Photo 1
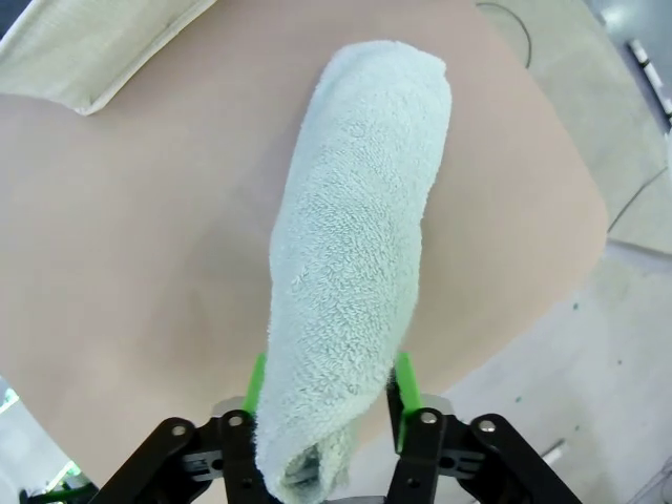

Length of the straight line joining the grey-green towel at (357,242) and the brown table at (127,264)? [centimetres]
23.5 centimeters
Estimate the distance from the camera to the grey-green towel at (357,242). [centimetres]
12.2 centimeters
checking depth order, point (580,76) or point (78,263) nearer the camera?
point (78,263)
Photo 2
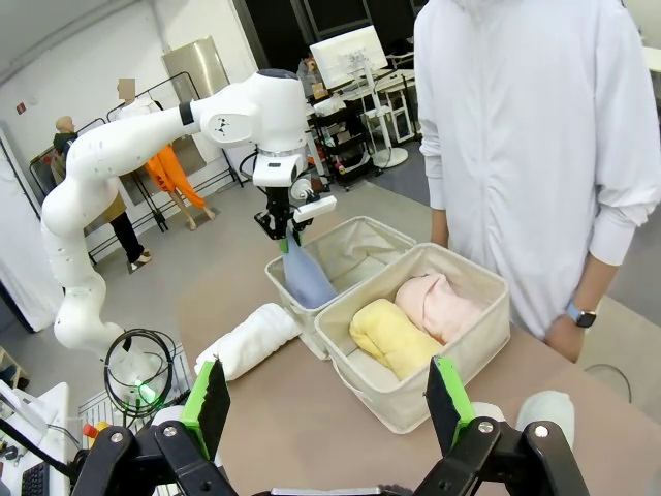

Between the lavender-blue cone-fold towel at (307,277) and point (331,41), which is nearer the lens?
the lavender-blue cone-fold towel at (307,277)
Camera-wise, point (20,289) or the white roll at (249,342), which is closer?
the white roll at (249,342)
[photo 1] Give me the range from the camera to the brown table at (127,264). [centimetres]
27.8 centimeters
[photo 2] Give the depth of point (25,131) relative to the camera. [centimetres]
316.7 centimeters
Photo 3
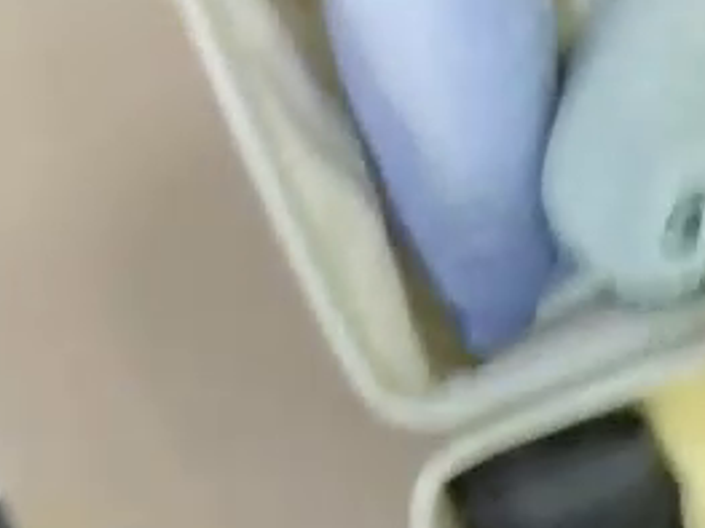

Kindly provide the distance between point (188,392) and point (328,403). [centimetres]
7.8 centimeters
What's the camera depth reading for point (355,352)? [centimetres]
33.7 centimeters
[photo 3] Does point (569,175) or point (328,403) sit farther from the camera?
point (328,403)
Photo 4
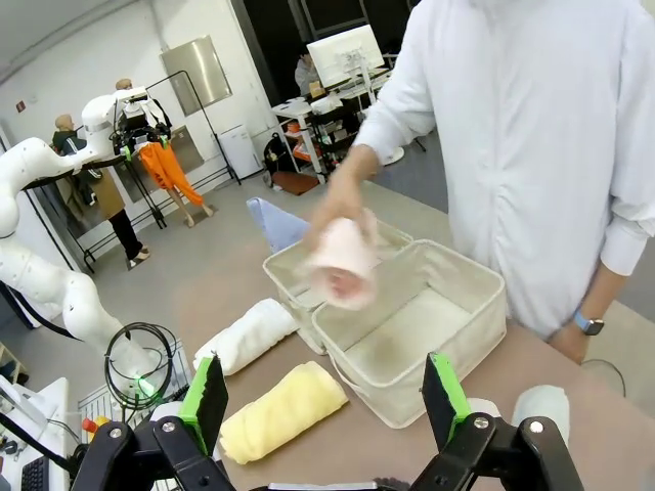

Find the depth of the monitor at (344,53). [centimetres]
290.6 centimeters
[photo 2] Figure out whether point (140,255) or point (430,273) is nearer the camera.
point (430,273)
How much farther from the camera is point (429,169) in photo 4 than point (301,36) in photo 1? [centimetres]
286.4 centimeters
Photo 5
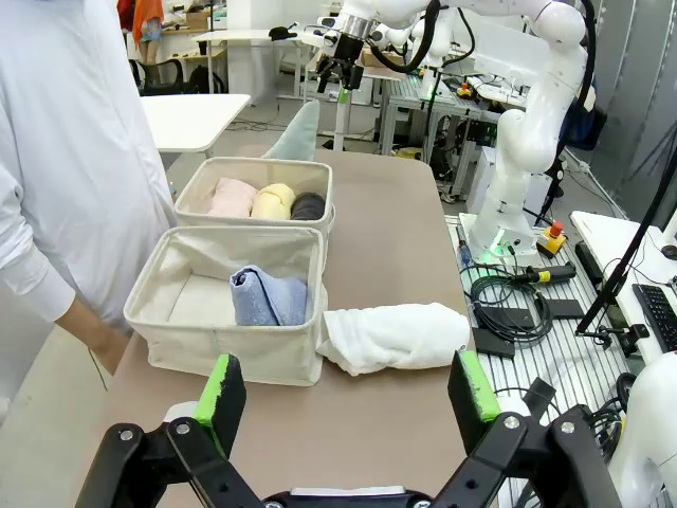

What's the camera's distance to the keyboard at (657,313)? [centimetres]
79.6 centimeters
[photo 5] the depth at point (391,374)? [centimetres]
58.6 centimeters
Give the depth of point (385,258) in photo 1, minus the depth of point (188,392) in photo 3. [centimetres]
-38.5 centimeters
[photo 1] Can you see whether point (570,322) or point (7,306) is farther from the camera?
point (570,322)
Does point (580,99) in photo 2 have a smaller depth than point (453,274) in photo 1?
nope
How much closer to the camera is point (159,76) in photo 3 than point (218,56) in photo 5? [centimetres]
276.8 centimeters
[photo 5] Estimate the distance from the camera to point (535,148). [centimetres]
80.3 centimeters
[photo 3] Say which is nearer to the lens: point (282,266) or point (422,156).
point (422,156)
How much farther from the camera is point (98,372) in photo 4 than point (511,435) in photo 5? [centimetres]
219.4 centimeters
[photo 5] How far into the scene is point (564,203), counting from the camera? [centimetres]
280.8 centimeters
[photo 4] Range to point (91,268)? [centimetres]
383.2 centimeters
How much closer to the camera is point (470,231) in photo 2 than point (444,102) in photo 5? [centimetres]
139.5 centimeters
